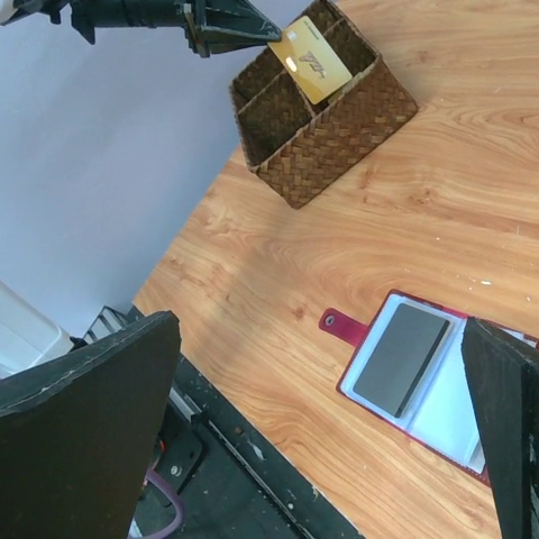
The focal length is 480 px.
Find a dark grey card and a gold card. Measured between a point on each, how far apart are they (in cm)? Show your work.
Dark grey card: pixel (417, 328), depth ~ 39.3 cm
Gold card: pixel (317, 70), depth ~ 51.5 cm
Difference in the image plane ~ 27.5 cm
Depth difference = 51.5 - 39.3 = 12.2 cm
Total distance = sqrt(difference in the image plane**2 + depth difference**2) = sqrt(27.5**2 + 12.2**2) = 30.1 cm
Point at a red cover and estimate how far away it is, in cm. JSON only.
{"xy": [337, 325], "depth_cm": 42.8}
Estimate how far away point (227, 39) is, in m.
0.504
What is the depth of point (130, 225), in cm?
76.1
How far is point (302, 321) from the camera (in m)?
0.491
